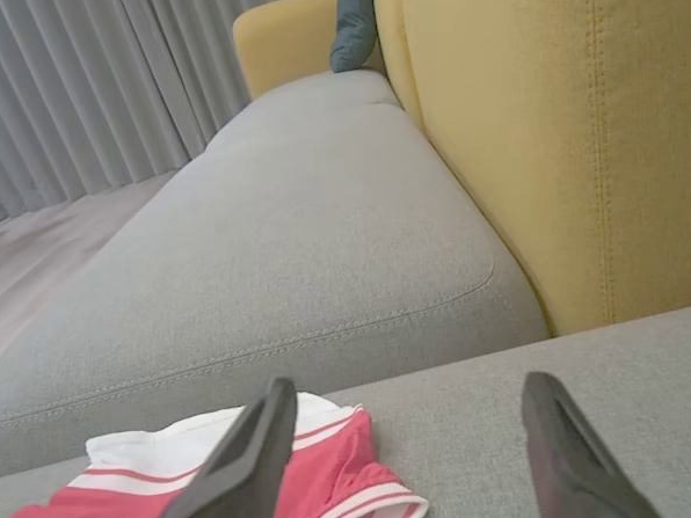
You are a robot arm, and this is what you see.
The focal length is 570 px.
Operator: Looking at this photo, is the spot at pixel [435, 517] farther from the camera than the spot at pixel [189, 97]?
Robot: no
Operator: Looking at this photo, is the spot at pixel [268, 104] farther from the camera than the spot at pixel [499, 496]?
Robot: yes
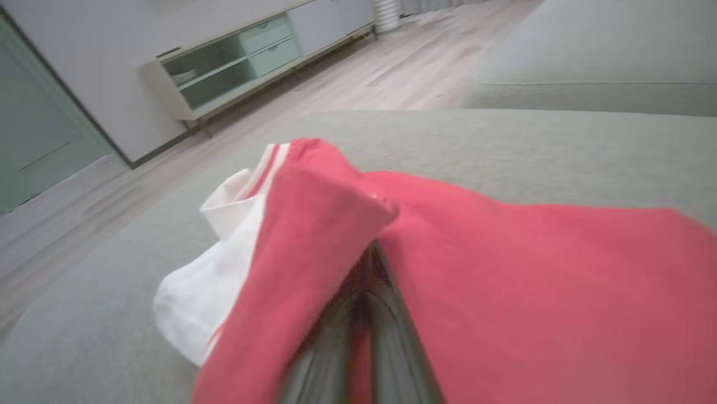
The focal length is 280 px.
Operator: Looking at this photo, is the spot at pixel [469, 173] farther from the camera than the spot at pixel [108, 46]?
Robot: no
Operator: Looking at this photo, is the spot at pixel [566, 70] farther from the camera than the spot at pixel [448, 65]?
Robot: no
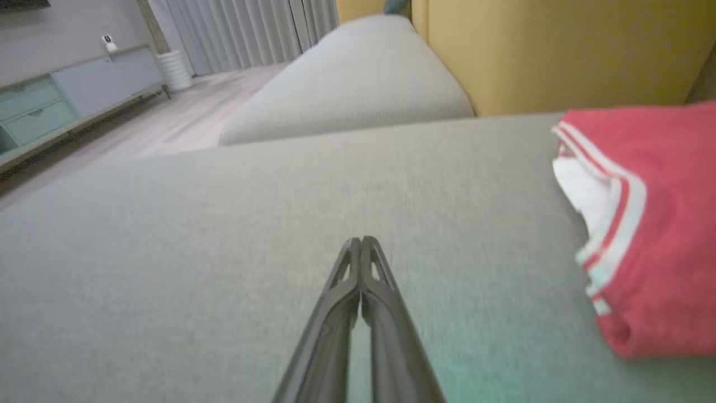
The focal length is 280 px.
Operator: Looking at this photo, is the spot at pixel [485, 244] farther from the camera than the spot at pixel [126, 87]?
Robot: no
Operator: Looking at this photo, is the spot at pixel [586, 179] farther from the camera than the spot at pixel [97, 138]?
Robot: no
